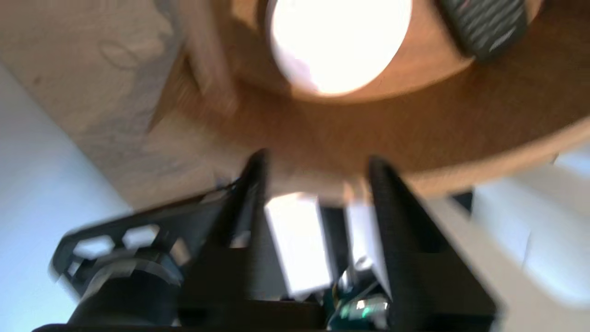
For this image, determine the depth of the spot at <286, 18>. Tell me briefly.
Depth: 16.2 cm.

For this image, determine the depth of the spot at <540, 230>. Tell me briefly.
Depth: 23.1 cm.

For this image, determine the depth of the spot at <552, 79>. Tell me briefly.
Depth: 20.2 cm.

For this image, determine the depth of the spot at <190, 138>. Tell me briefly.
Depth: 14.4 cm.

For this image, determine the depth of the spot at <170, 116>. Tell me briefly.
Depth: 13.9 cm.

For this image, determine the depth of the spot at <220, 127>. Tell me briefly.
Depth: 15.6 cm.

So how far away from us is the spot at <562, 201> in this picture? Tell me briefly.
About 21.0 cm.

Kindly provide the distance between the spot at <286, 18> and the spot at <562, 201>. Tell me briefly.
Around 22.6 cm.

